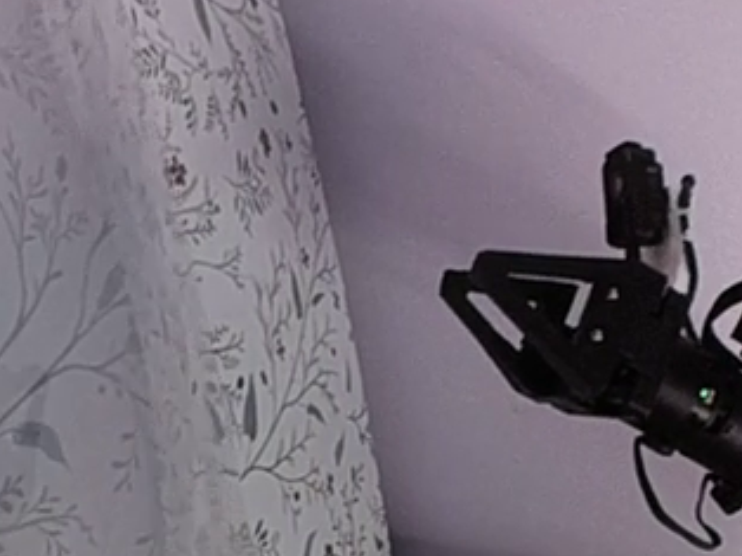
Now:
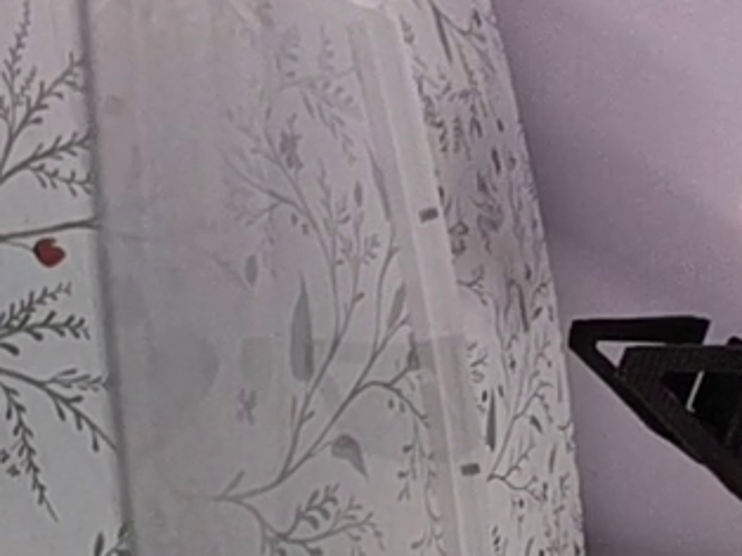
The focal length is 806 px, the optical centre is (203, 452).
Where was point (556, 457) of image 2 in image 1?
[345, 448]
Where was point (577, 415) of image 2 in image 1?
[376, 403]
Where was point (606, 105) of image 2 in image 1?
[396, 87]
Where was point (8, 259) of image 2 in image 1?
out of view
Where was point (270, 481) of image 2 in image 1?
out of view
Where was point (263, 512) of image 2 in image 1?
out of view
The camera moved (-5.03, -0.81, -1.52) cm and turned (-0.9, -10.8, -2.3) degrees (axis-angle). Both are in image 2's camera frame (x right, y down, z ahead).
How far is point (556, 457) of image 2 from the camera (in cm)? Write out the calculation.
Match in image 1: (345, 448)
Lens distortion: too large to triangulate
Depth by eye ≈ 52.3 cm
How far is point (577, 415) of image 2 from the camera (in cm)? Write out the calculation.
Match in image 1: (376, 403)
Lens distortion: too large to triangulate
Depth by eye ≈ 61.6 cm
